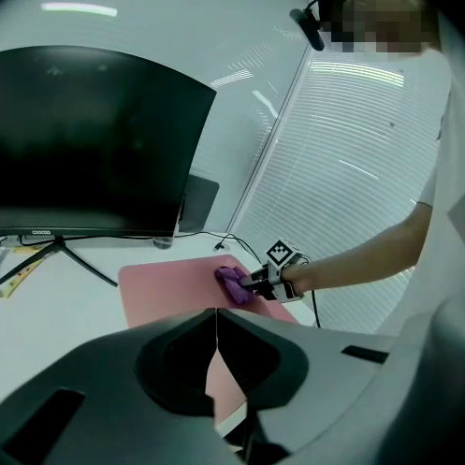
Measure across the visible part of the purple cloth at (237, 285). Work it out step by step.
Real span ≈ 13.4 cm
Endpoints: (224, 267), (250, 301)
Span in pixels = √((250 − 224)² + (301 − 267)²) = 43 px
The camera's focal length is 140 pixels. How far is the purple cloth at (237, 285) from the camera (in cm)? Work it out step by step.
Distance = focal length × real span ÷ span in pixels = 140 × 13.4 ÷ 43 = 43.6 cm
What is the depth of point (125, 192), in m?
0.249
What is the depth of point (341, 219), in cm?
43.5
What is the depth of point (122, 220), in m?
0.274
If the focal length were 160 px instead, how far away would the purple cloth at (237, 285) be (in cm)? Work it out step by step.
Distance = focal length × real span ÷ span in pixels = 160 × 13.4 ÷ 43 = 49.9 cm
